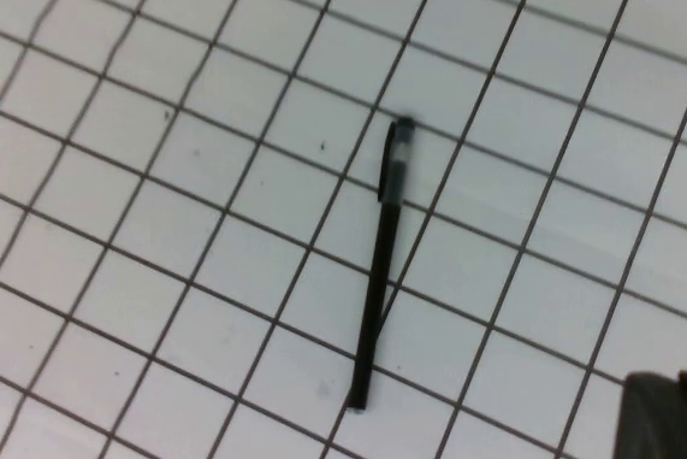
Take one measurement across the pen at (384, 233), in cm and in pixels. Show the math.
Real size ≈ 16.0 cm
Edges: (357, 409), (403, 115)
Size in pixels = √((403 − 357)² + (409 − 115)²) = 298 px
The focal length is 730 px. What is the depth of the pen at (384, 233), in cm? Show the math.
Distance = focal length × real size ÷ size in pixels = 730 × 16.0 ÷ 298 = 39.2 cm
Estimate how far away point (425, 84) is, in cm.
41.0
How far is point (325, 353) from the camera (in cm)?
37.5
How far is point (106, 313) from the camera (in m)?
0.39
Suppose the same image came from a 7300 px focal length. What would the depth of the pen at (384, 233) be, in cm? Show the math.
Distance = focal length × real size ÷ size in pixels = 7300 × 16.0 ÷ 298 = 391.9 cm
